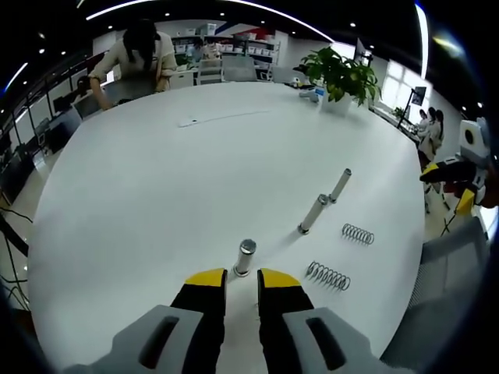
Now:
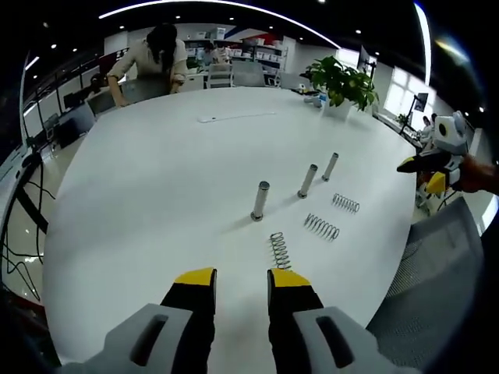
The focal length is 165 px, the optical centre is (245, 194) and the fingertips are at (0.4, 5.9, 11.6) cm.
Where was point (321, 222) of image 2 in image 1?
[329, 271]
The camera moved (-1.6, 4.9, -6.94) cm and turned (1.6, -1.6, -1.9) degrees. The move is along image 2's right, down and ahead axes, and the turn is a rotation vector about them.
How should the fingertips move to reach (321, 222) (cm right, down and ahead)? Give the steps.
Same point in image 1: (329, 271)
Lens distortion: too large to triangulate
Depth: about 21.5 cm
Right of the camera: about 10.9 cm
Down from the camera: about 4.0 cm
From the fingertips = (right, down, depth) - fingertips = (10.9, 4.0, 21.5) - (0.4, 5.9, 11.6) = (10.5, -1.9, 9.9) cm
If I closed now, would that point be between the fingertips? no
